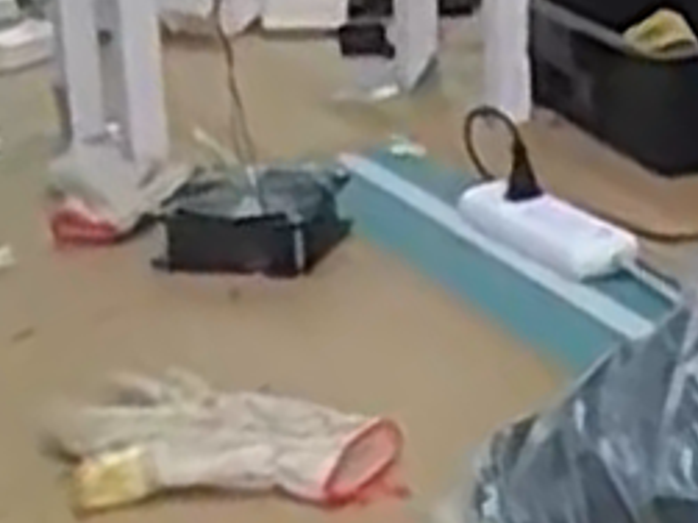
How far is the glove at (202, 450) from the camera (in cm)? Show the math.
Edge pixels: (50, 443), (402, 434)
Real size ~ 19.5 cm
Size in pixels = sqrt((402 - 50)**2 + (443 - 434)**2) = 352 px
Focal length ~ 1940 px
Depth = focal length * real size / size in pixels = 1940 * 19.5 / 352 = 107.5 cm
